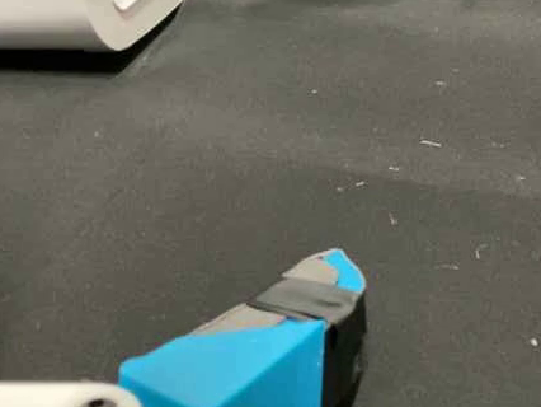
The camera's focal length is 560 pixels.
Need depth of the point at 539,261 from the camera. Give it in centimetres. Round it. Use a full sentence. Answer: In this image, the depth of the point at 539,261 is roughly 20 cm.
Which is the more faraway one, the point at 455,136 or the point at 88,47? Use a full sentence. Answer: Between the point at 455,136 and the point at 88,47, the object deeper in the scene is the point at 88,47.
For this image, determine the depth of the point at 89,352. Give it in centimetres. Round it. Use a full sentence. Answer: From the viewpoint of this photo, the point at 89,352 is 19 cm away.
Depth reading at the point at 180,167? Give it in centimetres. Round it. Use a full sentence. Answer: From where the picture was taken, the point at 180,167 is about 27 cm away.
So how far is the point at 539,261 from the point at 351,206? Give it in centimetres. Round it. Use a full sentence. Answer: Measured point to point, the point at 539,261 and the point at 351,206 are 7 cm apart.
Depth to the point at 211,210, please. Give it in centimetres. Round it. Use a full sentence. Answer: From the viewpoint of this photo, the point at 211,210 is 24 cm away.
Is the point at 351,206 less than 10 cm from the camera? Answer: no
